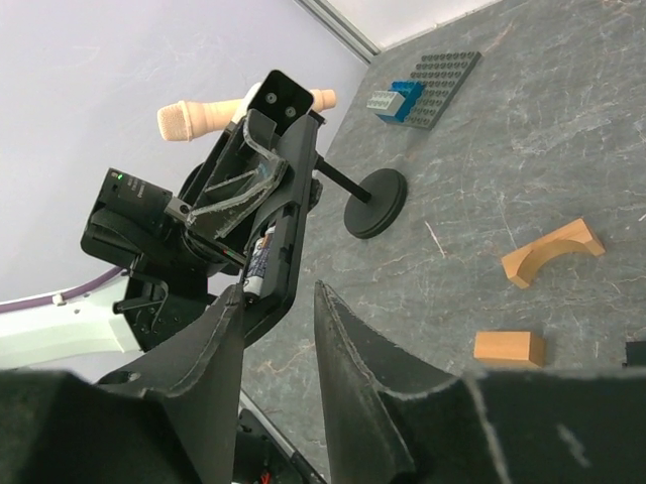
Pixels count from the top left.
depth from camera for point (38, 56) about 65.1 cm
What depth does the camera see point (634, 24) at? about 47.5 cm
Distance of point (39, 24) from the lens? about 64.7 cm
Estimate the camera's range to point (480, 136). about 56.7 cm
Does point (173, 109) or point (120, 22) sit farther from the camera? point (120, 22)
